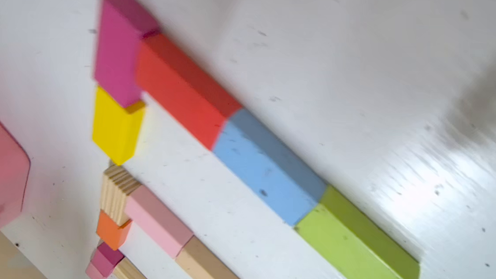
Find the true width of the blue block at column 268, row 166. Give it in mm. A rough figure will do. I'd estimate 28 mm.
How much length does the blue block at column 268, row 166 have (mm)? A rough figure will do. 58 mm, roughly.
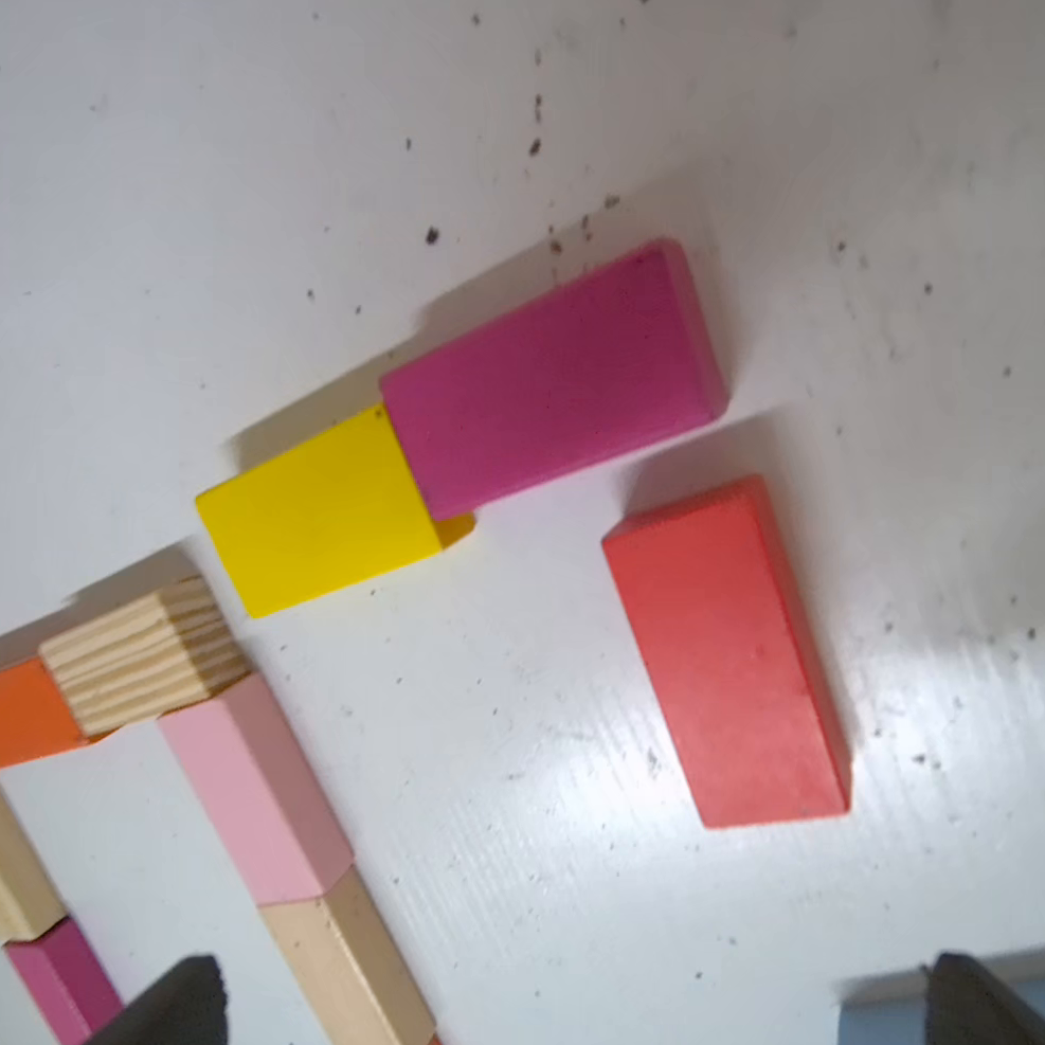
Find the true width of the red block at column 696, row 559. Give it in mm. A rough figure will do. I'd estimate 30 mm.
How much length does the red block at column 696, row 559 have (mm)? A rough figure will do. 60 mm, roughly.
